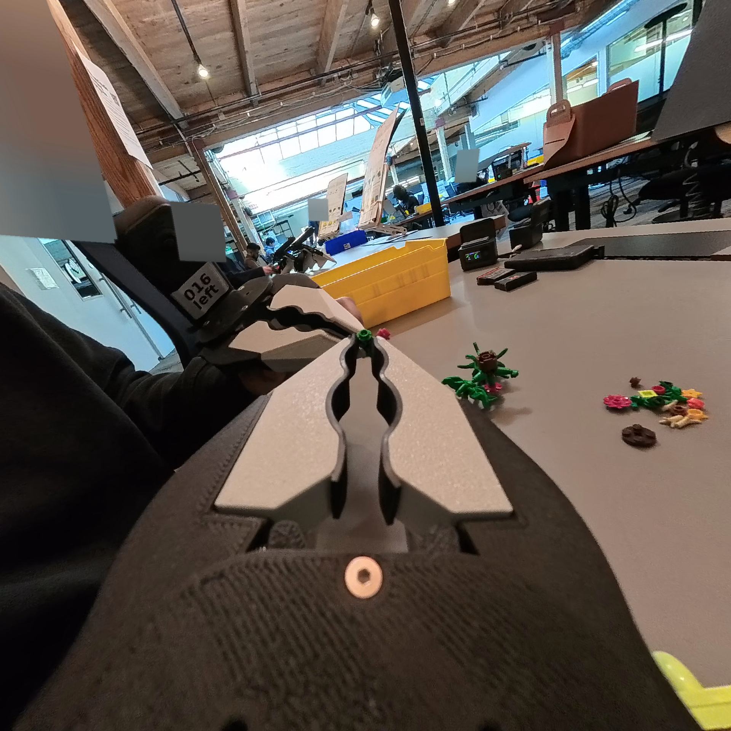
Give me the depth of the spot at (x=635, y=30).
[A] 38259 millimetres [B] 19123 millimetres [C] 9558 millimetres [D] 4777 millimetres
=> D
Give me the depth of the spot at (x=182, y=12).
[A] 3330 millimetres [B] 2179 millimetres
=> A
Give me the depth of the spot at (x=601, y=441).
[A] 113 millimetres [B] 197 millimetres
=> B
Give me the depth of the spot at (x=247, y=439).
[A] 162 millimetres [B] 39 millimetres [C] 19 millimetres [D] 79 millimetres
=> D
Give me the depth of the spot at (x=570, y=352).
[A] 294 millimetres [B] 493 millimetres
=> A
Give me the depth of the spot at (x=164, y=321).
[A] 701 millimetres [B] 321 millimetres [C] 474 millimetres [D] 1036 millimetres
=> D
